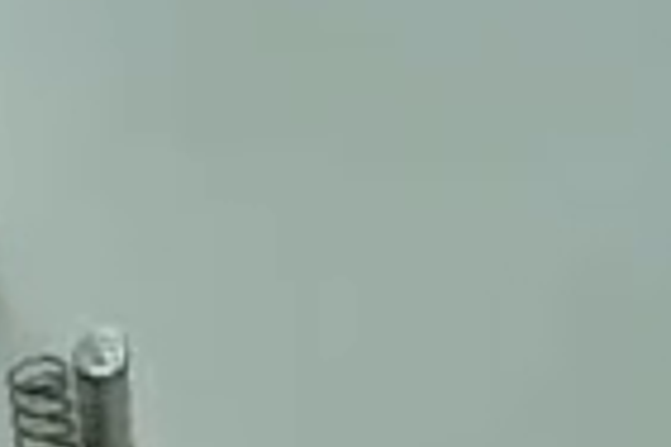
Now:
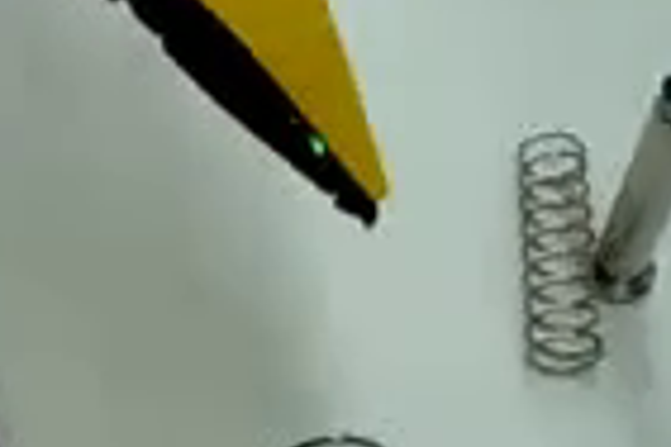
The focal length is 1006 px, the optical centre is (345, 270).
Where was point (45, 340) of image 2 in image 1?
out of view
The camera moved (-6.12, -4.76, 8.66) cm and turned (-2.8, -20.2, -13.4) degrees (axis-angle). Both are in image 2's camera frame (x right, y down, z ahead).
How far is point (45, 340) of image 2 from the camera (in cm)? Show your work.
Match in image 1: out of view, so can't triangulate
Depth ~ 20.4 cm
